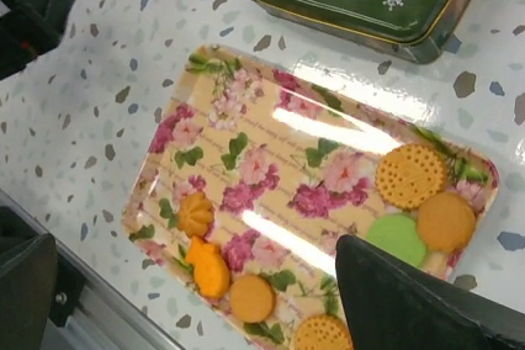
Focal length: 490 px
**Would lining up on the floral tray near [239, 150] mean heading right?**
Yes.

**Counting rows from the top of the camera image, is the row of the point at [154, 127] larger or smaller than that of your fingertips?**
Smaller.

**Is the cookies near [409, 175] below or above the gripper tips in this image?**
Above.

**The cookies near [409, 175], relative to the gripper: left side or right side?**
right

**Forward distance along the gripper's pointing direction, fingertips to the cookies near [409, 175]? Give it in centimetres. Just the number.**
14.6

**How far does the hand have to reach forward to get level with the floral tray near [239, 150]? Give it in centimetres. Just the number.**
22.9

